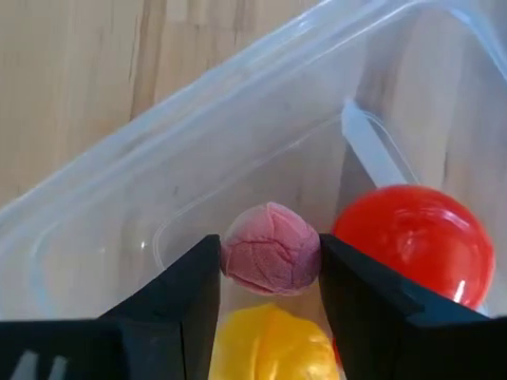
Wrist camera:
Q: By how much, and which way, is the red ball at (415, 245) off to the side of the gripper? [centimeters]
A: 4.5 cm to the right.
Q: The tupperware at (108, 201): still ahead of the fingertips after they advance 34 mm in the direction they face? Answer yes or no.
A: Yes.
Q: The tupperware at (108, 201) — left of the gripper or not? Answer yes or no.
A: Yes.
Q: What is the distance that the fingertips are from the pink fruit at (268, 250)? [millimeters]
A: 11 mm.
